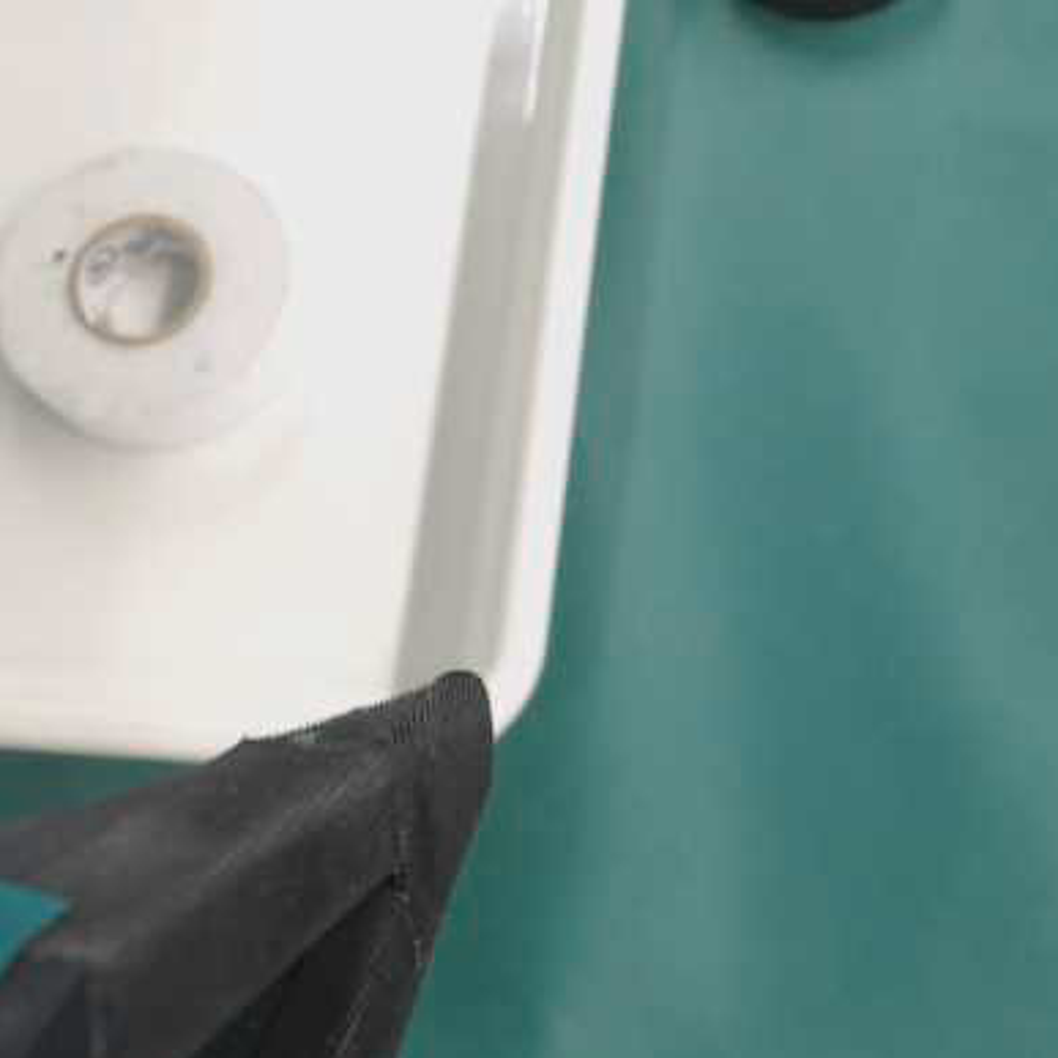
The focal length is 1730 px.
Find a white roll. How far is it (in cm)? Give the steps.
Position in the image: (138, 288)
Edges: (139, 151), (139, 446)
Span in pixels = 446 - 151 = 295 px
True span ≈ 8.0 cm
Depth = focal length × true span / span in pixels = 1730 × 8.0 / 295 = 46.9 cm
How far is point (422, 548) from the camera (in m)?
0.441
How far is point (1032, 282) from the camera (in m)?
0.464
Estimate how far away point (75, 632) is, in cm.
43.4
